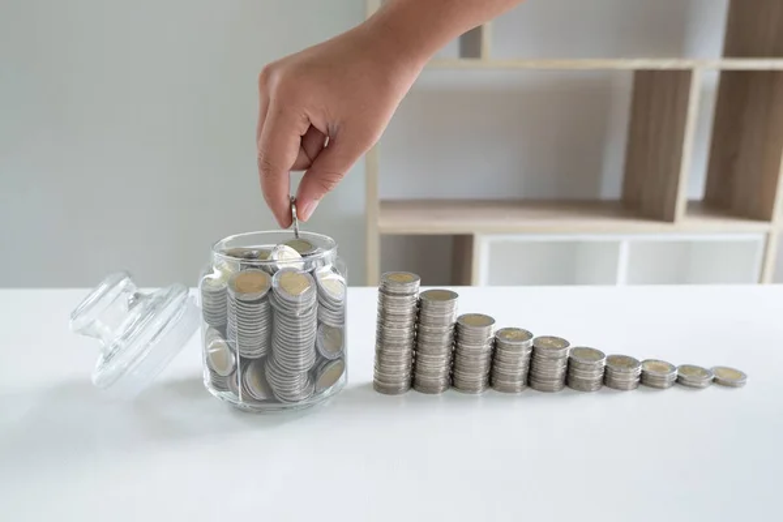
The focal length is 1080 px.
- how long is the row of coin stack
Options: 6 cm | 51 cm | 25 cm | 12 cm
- 25 cm
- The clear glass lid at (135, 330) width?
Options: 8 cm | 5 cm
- 8 cm
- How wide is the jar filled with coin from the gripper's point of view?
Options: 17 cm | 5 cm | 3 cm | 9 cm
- 9 cm
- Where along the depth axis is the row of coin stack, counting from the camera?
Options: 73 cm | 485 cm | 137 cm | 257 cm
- 73 cm
